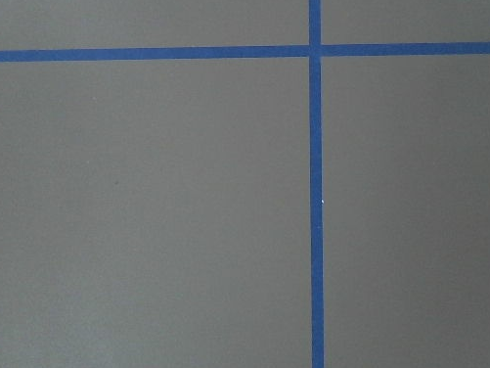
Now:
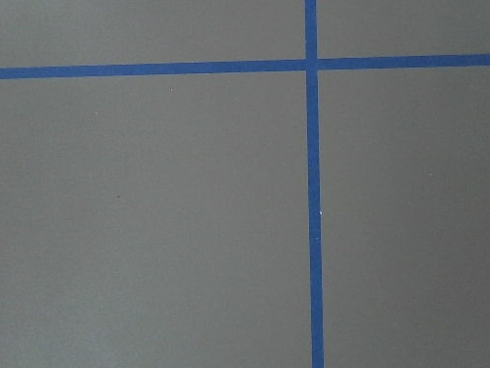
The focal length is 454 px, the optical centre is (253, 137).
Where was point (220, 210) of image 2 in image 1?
[220, 198]
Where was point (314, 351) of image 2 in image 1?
[314, 342]
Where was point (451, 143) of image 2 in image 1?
[455, 132]
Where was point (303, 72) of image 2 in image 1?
[306, 59]
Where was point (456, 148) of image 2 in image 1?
[460, 137]
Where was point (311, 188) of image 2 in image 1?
[313, 176]
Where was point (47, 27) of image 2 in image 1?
[44, 9]
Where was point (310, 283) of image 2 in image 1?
[311, 272]
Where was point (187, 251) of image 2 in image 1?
[186, 239]
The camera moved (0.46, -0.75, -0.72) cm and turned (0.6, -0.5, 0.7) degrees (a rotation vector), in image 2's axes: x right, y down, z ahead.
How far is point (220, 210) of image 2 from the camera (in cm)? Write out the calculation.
Same point in image 1: (220, 198)
Lens distortion: small
With the camera's turn undone = (220, 198) rotated by (-0.6, 0.5, -0.7) degrees = (225, 203)
Disparity in y = 203 - 210 = -7 px, too small to triangulate
Depth by eye ≈ 39.7 cm
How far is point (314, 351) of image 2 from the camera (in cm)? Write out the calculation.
Same point in image 1: (314, 342)
Lens distortion: small
With the camera's turn undone = (314, 342) rotated by (-0.6, 0.5, -0.7) degrees = (321, 347)
Disparity in x = 321 - 314 = 7 px, too small to triangulate
Depth by eye ≈ 39.0 cm
